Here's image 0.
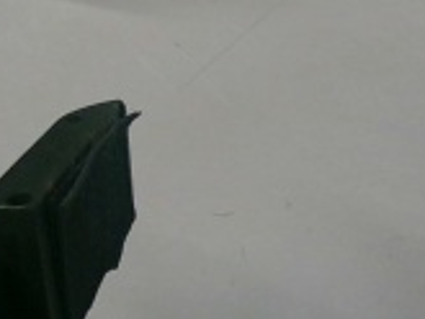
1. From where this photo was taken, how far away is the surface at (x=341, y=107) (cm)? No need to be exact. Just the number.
22
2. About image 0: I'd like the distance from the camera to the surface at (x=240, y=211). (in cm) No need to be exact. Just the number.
18
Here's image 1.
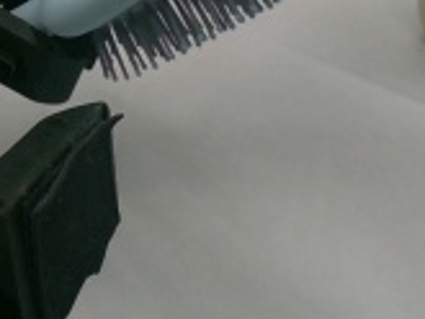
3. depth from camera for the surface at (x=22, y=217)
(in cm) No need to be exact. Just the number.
7
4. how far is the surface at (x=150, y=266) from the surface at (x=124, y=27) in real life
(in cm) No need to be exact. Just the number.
9
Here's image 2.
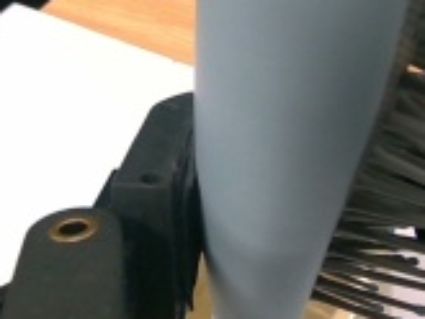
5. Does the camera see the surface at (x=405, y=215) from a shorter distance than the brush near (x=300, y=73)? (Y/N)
N
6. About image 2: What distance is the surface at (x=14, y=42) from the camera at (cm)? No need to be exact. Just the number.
49
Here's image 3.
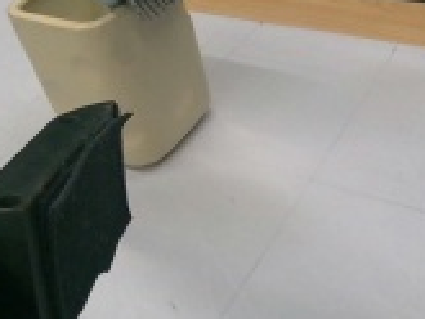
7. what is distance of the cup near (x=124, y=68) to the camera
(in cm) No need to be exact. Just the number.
31
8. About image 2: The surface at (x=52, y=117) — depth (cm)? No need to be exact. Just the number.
42
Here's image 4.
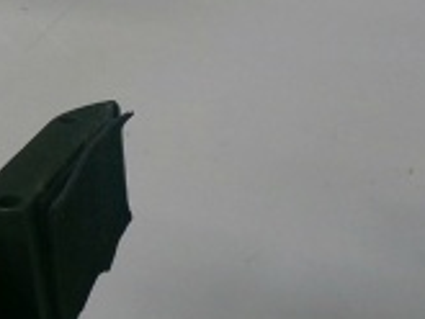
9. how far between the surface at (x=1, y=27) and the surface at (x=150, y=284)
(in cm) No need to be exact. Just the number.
18
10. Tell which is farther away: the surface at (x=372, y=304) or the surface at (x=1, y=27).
surface at (x=1, y=27)
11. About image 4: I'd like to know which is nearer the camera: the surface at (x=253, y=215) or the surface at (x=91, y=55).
surface at (x=253, y=215)
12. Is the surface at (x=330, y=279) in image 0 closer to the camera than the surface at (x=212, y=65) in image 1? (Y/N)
Y
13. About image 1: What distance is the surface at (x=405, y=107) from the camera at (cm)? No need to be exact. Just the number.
26
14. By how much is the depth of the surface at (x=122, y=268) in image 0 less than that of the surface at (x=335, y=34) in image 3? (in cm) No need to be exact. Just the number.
26
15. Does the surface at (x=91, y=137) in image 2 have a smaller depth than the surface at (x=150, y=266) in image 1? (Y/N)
N
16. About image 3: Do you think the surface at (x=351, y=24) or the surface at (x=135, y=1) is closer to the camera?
surface at (x=135, y=1)
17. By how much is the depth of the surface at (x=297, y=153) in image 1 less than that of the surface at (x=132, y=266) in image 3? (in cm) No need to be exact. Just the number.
5
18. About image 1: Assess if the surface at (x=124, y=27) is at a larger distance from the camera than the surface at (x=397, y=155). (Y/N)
N
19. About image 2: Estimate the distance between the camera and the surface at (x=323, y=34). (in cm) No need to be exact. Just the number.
5
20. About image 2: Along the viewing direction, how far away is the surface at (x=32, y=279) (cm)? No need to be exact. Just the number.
7
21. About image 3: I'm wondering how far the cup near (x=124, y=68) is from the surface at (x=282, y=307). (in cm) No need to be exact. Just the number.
15
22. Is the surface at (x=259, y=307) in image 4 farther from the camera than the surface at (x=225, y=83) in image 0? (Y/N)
N
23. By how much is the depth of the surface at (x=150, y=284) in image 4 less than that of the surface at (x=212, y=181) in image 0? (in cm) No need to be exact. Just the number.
4
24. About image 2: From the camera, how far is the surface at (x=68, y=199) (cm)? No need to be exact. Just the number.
37
